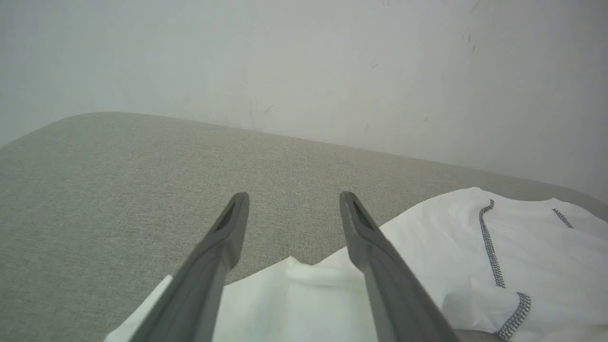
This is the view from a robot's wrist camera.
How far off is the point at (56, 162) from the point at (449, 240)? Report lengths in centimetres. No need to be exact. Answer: ~41 centimetres
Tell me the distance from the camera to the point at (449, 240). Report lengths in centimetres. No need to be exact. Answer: That's 22 centimetres.
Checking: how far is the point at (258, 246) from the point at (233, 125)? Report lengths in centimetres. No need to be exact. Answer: Best guess: 41 centimetres.
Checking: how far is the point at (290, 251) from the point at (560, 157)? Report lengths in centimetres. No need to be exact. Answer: About 77 centimetres, straight-line.
